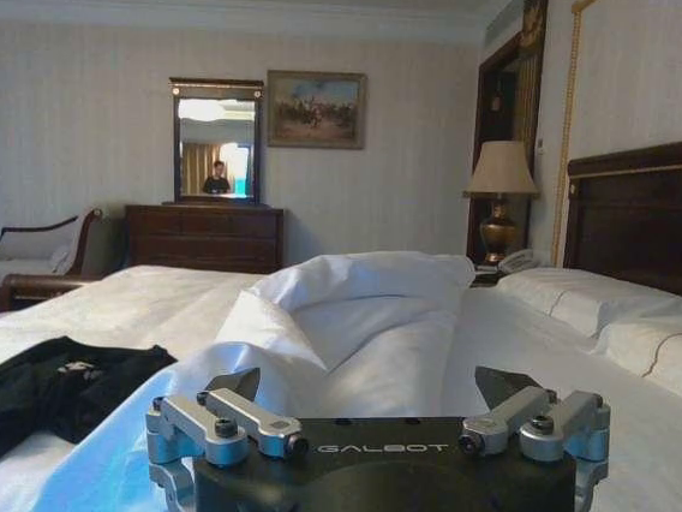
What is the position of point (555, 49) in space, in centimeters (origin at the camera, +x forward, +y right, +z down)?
(263.0, 118.8, -114.1)

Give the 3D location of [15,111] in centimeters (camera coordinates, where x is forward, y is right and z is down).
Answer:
(382.1, -262.4, -116.4)

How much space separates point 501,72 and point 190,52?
8.071 ft

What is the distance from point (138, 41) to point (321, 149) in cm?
167.1

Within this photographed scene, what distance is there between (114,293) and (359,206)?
2669 millimetres

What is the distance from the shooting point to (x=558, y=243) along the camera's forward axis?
2.474 meters

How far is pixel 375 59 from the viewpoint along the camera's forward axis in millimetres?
3874

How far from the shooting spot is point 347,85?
388.4 cm

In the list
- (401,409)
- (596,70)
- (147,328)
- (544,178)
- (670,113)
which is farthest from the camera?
(544,178)

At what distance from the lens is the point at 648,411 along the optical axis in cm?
89.3

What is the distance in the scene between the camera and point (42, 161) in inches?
152.34

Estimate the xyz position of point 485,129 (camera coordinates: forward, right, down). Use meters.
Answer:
(3.806, 1.159, -1.013)

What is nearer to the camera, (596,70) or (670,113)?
(670,113)

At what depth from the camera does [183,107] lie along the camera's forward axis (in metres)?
3.823

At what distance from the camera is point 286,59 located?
384.6 cm

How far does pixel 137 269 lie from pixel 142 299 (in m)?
0.697

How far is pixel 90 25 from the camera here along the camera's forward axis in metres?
3.763

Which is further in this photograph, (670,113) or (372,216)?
(372,216)

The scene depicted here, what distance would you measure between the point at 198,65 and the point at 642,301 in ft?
11.685

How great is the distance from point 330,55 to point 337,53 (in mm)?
61

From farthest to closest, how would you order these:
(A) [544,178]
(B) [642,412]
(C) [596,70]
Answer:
(A) [544,178], (C) [596,70], (B) [642,412]

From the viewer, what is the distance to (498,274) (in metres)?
2.352

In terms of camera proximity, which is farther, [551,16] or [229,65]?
[229,65]
